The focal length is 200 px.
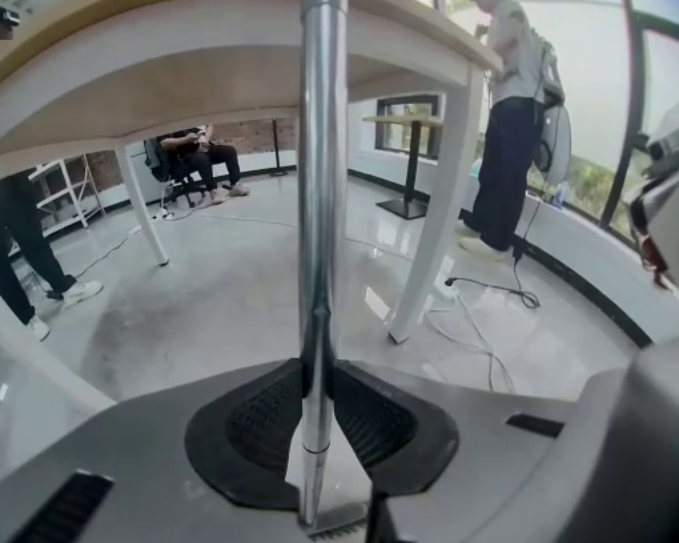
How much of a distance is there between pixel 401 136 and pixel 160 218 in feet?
9.571

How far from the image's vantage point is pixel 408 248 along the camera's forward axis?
119.2 cm

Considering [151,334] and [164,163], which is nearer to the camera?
[151,334]

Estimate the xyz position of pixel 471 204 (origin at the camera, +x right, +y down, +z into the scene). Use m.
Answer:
(1.087, -0.535, 1.472)

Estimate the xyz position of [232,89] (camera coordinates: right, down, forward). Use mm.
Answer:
(-311, -563, 432)

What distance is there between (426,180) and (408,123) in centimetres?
65.8

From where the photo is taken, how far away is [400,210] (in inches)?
65.48

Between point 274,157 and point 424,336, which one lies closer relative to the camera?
point 424,336

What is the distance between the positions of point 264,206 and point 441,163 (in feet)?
5.284

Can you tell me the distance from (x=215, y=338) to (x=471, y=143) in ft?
2.867

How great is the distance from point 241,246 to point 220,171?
7.531ft

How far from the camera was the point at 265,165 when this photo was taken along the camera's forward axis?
2.880 metres

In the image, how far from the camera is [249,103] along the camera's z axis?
0.635 metres

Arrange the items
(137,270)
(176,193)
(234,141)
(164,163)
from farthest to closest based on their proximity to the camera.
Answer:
(234,141) → (176,193) → (164,163) → (137,270)

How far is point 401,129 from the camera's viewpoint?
2228 mm

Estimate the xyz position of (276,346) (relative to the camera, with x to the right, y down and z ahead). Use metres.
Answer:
(-0.201, 0.247, 0.611)

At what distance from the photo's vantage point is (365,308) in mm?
785

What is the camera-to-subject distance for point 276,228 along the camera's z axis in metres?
1.310

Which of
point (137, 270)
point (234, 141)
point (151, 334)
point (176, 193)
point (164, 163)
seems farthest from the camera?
point (234, 141)

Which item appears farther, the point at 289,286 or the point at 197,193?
the point at 197,193

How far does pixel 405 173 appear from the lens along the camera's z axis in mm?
2143

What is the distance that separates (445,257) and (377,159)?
1.894 meters

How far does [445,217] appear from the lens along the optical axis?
1.285 ft
